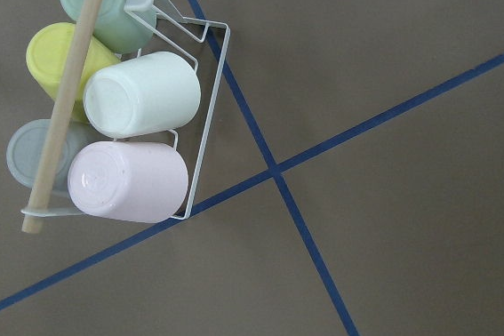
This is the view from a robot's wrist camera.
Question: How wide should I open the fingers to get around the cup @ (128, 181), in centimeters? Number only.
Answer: 6.3

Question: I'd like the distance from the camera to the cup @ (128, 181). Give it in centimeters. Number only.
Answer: 31.1

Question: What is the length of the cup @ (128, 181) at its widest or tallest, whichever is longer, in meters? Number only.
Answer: 0.100

